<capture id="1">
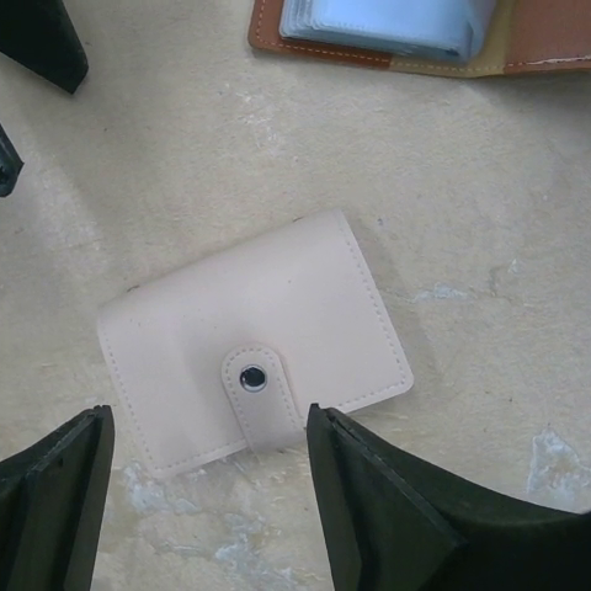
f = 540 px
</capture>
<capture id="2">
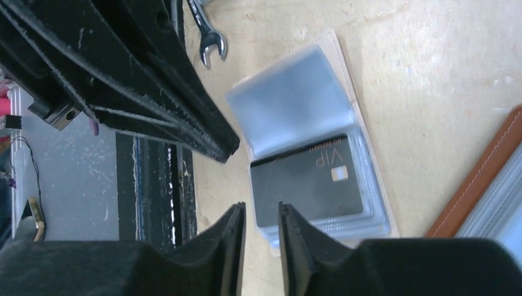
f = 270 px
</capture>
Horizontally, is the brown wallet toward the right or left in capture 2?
Right
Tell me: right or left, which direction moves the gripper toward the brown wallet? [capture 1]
Right
